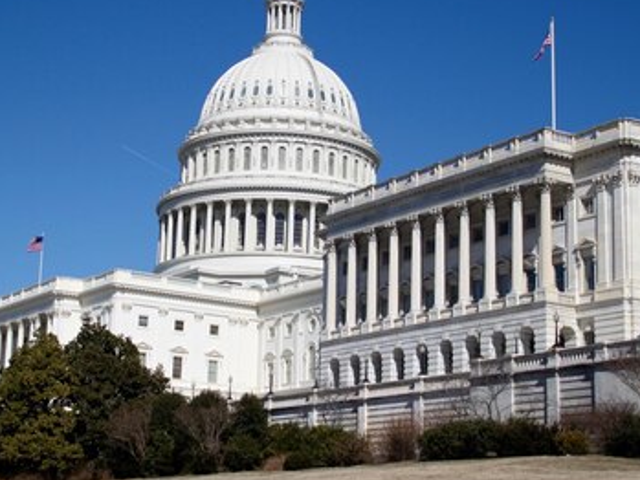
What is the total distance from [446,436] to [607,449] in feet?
24.1

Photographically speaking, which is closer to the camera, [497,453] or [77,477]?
[497,453]

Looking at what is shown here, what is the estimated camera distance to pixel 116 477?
79151 millimetres

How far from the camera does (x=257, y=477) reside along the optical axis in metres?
65.1

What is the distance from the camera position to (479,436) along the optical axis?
65.8m

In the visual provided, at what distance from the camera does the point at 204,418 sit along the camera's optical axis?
76401 mm

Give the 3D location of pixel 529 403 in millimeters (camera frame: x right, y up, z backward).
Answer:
(10955, -8611, -76373)

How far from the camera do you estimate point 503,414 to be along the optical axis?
77642 millimetres

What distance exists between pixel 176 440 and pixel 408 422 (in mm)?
12320

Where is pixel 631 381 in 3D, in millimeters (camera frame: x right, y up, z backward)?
(14778, -6743, -69262)

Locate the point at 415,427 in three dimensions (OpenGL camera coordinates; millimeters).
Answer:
(4846, -9569, -73886)

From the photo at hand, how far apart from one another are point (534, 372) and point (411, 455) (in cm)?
987

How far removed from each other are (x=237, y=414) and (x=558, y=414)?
16968 millimetres

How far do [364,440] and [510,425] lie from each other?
9438 millimetres

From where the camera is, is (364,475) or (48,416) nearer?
(364,475)

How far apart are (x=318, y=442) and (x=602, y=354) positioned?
14.8 meters

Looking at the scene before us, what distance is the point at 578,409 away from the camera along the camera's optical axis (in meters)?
72.7

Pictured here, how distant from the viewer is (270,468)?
72730 mm

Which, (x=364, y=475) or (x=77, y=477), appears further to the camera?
(x=77, y=477)

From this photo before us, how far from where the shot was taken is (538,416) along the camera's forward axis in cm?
7570

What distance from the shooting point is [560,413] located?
73855 millimetres
